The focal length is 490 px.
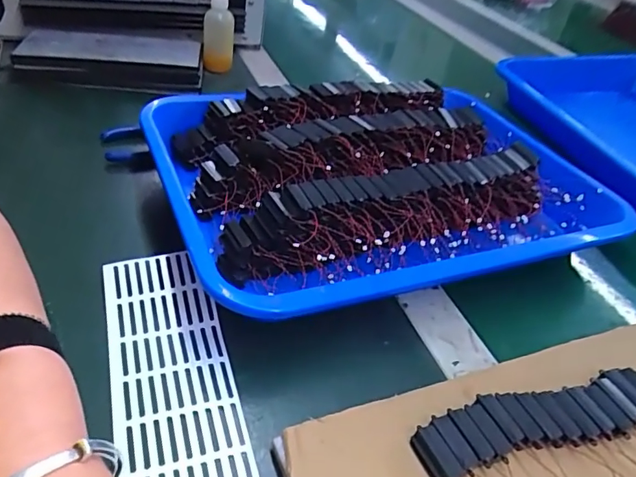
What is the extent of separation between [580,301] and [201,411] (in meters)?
0.323

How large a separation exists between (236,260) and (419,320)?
134 mm

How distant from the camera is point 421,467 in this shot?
9.80 inches

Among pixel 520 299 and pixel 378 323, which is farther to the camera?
pixel 520 299

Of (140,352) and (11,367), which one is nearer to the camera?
(11,367)

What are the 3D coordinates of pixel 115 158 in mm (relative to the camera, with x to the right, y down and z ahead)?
(-184, -73, 430)

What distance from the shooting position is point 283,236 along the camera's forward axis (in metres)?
0.324

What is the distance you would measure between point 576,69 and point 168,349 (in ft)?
2.173

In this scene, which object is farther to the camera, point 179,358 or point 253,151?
point 253,151

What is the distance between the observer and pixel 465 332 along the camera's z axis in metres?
0.346

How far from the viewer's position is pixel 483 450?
0.253 m

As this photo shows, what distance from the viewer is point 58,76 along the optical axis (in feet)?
1.758

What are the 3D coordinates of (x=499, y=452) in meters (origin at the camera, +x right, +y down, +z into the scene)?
(0.091, 0.108, 0.255)

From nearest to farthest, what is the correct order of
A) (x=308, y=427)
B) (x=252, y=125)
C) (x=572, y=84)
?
1. (x=308, y=427)
2. (x=252, y=125)
3. (x=572, y=84)

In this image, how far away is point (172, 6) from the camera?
62.9cm

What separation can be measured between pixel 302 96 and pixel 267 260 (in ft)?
0.626

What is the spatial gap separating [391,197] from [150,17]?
1.536ft

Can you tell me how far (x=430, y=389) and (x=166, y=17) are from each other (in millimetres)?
575

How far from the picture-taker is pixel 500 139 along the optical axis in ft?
1.599

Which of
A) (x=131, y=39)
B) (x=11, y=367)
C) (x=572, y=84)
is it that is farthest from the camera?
(x=572, y=84)

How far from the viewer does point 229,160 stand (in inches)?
14.51

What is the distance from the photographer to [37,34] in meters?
0.572

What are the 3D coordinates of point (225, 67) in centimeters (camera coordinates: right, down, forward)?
(-12.0, -22.2, 62.7)
